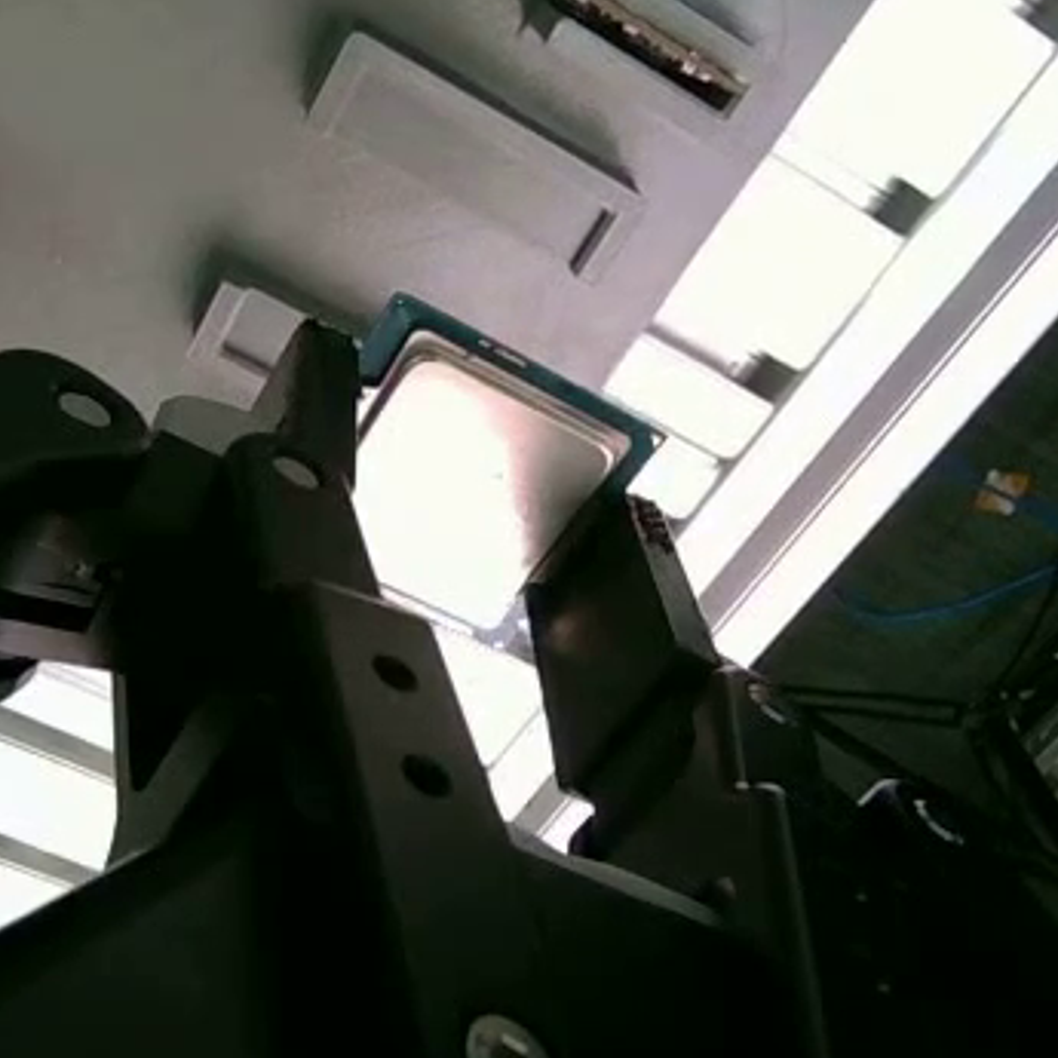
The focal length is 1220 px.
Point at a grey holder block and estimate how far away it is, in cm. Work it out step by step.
Location: (384, 105)
Edge pixels: (328, 73), (624, 240)
Size in pixels = √((624 − 328)² + (240 − 73)²) = 340 px
Actual size ≈ 5.8 cm
Depth = focal length × actual size / size in pixels = 1220 × 5.8 / 340 = 20.8 cm
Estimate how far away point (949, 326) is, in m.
0.239
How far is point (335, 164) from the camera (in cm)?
21.4
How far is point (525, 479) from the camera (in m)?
0.149
